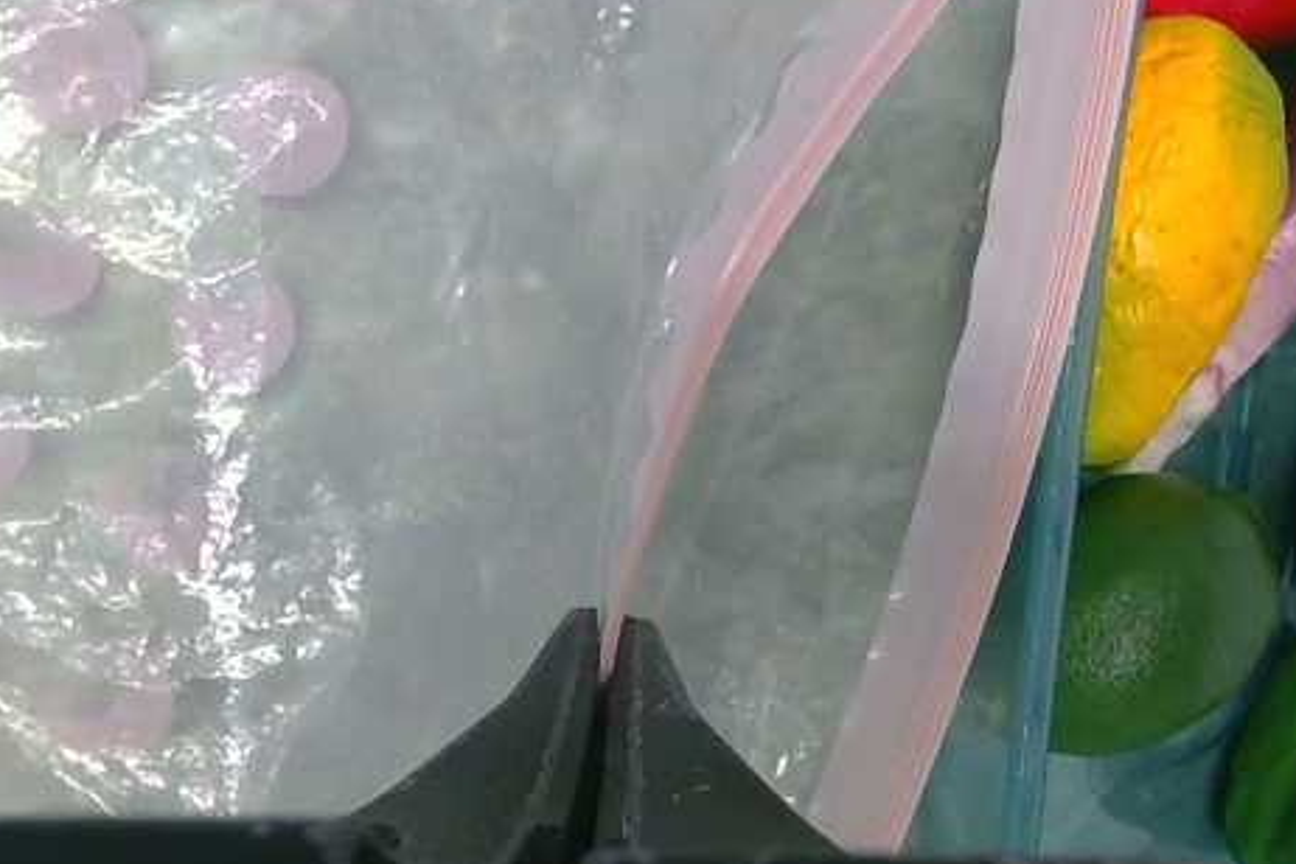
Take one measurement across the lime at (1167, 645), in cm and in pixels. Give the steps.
True size ~ 6.5 cm
Edge pixels: (1158, 742), (1185, 480)
Apparent size = sqrt((1185 - 1158)**2 + (742 - 480)**2) = 263 px
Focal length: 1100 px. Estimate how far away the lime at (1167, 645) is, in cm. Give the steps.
Distance from the camera = focal length * true size / apparent size = 1100 * 6.5 / 263 = 27.2 cm
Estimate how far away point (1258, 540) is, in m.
0.274
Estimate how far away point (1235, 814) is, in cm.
34.9
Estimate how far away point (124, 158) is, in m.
0.222
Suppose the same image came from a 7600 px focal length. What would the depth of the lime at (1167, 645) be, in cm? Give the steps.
Distance from the camera = focal length * true size / apparent size = 7600 * 6.5 / 263 = 187.8 cm
